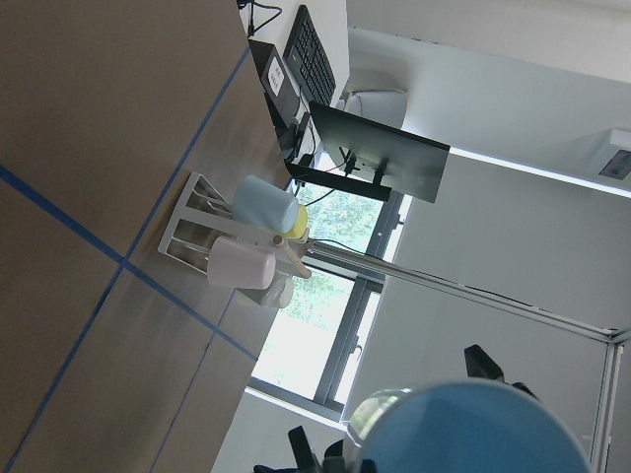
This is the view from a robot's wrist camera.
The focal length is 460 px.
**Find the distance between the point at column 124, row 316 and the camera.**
63.8 centimetres

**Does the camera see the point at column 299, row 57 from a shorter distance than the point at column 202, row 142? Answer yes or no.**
no

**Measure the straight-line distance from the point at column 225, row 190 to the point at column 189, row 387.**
41.2 centimetres

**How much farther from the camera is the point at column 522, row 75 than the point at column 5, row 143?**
174.8 centimetres

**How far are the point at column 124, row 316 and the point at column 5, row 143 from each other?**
30.9 centimetres

